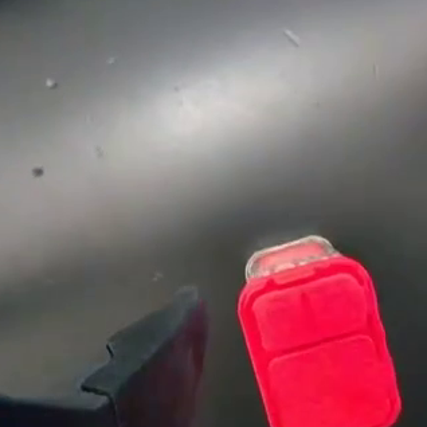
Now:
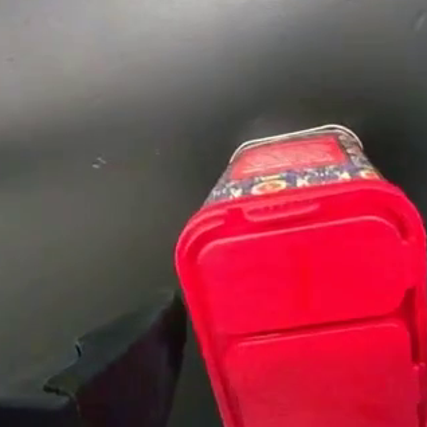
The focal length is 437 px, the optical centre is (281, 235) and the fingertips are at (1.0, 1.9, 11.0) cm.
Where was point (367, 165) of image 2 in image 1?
[336, 253]
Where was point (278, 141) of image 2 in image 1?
[279, 249]
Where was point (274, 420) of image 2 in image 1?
[299, 410]
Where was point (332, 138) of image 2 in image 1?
[313, 243]
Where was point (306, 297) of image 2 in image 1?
[313, 324]
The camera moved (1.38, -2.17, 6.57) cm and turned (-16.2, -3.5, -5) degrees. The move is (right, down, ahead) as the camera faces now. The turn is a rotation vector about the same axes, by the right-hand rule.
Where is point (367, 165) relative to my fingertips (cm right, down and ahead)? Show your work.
In image 1: (336, 253)
Lens distortion: small
Corrected for the turn = (336, 253) rotated by (16.2, 3.5, 5) degrees = (369, 133)
Shift in y = 133 − 165 = -32 px
Pixels from centre = 133 − 235 = -102 px
Depth = (focal length × move down − pixels from centre × move ahead) ÷ shift = (437 × (-2.17) − (-102) × 6.57) ÷ (-32) = (-948.29 − (-670.14)) ÷ (-32) = -278.15 ÷ (-32) = 8.7 cm
Right of the camera = (x − centre x) × depth ÷ focal length = (367 − 281) × 8.7 ÷ 437 = 1.7 cm
Down from the camera = (y − centre y) × depth ÷ focal length = (165 − 235) × 8.7 ÷ 437 = -1.4 cm
From the fingertips = (right, down, depth) − fingertips = (1.7, -1.4, 8.7) − (1.0, 1.9, 11.0) = (0.7, -3.3, -2.3) cm
Would the fingertips close on that exact spot? no
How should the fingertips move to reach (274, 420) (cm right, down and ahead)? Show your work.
In image 1: (299, 410)
Lens distortion: small
Corrected for the turn = (299, 410) rotated by (16.2, 3.5, 5) degrees = (315, 280)
Shift in y = 280 − 420 = -140 px
Pixels from centre = 280 − 235 = 45 px
Depth = (focal length × move down − pixels from centre × move ahead) ÷ shift = (437 × (-2.17) − 45 × 6.57) ÷ (-140) = (-948.29 − 295.65) ÷ (-140) = -1243.94 ÷ (-140) = 8.9 cm
Right of the camera = (x − centre x) × depth ÷ focal length = (274 − 281) × 8.9 ÷ 437 = -0.1 cm
Down from the camera = (y − centre y) × depth ÷ focal length = (420 − 235) × 8.9 ÷ 437 = 3.8 cm
From the fingertips = (right, down, depth) − fingertips = (-0.1, 3.8, 8.9) − (1.0, 1.9, 11.0) = (-1.1, 1.9, -2.1) cm
Would the fingertips close on that exact spot? maybe
